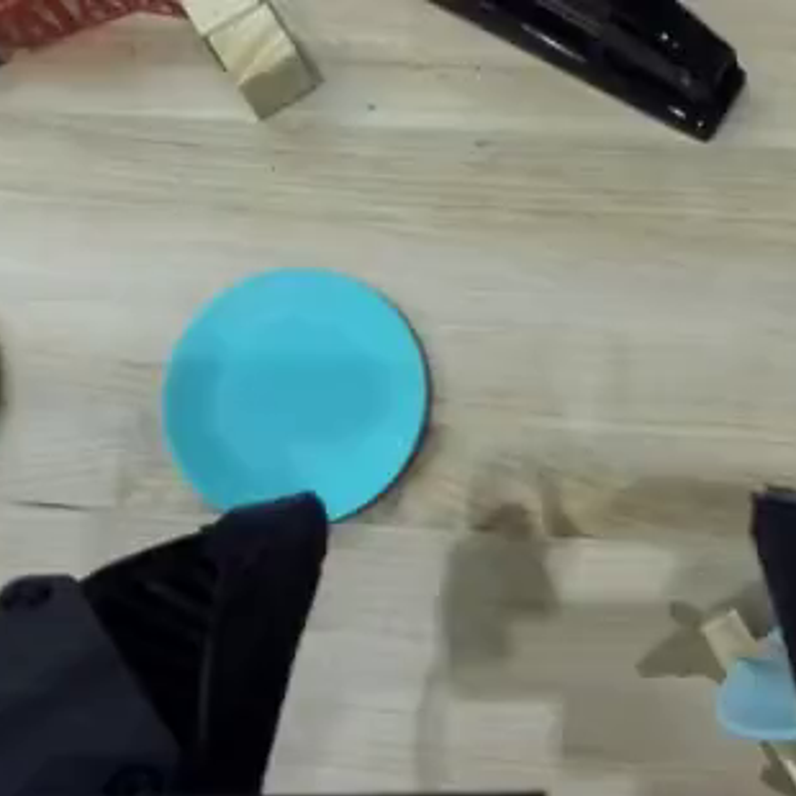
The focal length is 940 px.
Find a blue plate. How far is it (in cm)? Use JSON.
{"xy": [296, 389], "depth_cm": 41.0}
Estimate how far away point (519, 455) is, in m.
0.406
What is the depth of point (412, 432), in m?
0.401
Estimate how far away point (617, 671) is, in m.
0.391
